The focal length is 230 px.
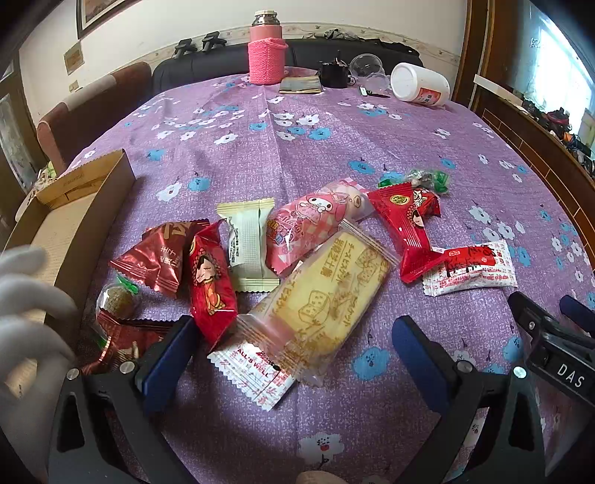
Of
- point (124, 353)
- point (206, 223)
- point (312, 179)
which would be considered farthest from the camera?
point (312, 179)

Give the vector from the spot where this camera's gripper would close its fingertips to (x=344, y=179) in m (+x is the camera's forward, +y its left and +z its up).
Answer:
(0.046, -0.039, 0.092)

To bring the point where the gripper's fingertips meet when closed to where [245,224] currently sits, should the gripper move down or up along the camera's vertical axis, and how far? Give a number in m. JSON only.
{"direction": "up", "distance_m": 0.049}

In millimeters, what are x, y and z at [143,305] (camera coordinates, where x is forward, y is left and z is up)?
(116, 95, -34)

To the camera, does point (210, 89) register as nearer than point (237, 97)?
No

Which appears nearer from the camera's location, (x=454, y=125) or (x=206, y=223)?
(x=206, y=223)

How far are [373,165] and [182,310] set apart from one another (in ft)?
0.649

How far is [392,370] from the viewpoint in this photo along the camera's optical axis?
97 millimetres

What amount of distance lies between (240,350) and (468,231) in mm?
188

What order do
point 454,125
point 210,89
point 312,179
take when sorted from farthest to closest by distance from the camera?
1. point 210,89
2. point 454,125
3. point 312,179

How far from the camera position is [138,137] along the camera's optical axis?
25.6cm

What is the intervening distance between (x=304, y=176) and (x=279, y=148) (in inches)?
1.87

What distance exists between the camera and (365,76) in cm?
36.3

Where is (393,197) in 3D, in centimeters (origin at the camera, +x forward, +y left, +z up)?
(14.4, -6.6, 3.6)

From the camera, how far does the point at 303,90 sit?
1.128ft

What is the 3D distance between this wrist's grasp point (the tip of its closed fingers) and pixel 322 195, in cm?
7.5

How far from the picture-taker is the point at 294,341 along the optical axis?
0.086 meters

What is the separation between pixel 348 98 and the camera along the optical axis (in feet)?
1.092

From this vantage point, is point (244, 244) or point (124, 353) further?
point (244, 244)

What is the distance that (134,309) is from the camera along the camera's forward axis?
11.1 cm

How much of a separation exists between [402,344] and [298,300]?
0.179 feet

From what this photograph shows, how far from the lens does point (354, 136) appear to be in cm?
21.0

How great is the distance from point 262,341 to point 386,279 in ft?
0.268

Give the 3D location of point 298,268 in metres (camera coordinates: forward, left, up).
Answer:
(0.110, -0.001, -0.009)

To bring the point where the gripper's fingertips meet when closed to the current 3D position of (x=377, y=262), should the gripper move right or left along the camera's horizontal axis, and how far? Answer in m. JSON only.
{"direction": "right", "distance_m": 0.045}

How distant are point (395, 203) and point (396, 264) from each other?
0.041 metres

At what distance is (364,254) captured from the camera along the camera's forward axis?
0.124 metres
